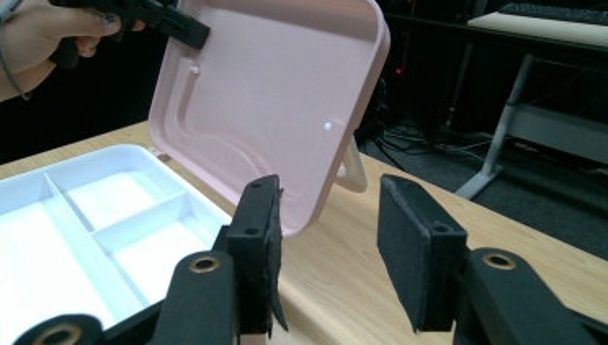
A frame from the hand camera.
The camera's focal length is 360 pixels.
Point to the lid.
(x=272, y=89)
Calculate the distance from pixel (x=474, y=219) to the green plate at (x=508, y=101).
This image doesn't seem to have a green plate in it.
